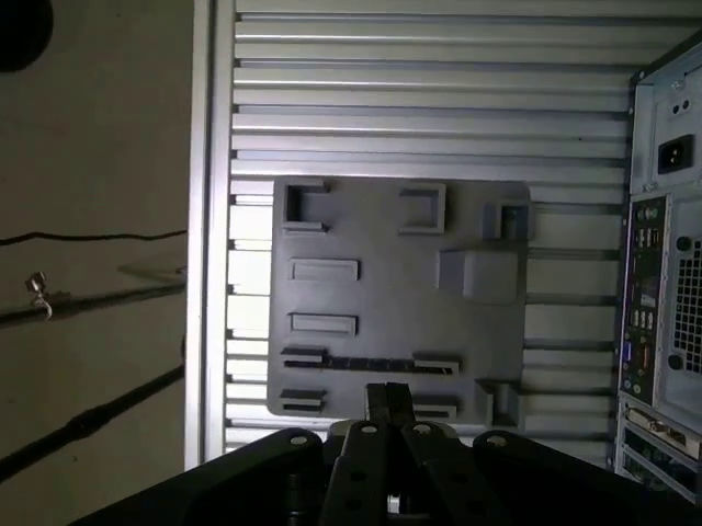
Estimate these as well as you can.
* **the grey fixture tray at (400, 318) depth value:** 0.37 m
* **distance from camera to point (187, 382):** 0.38 m
* **distance between the grey fixture tray at (400, 318) and point (470, 176):** 0.13 m
* **more distant of point (153, 254) / point (473, 393):** point (153, 254)
* **distance point (474, 346) to point (245, 197):** 0.24 m
* **camera-to-point (470, 176) distance:** 0.37 m
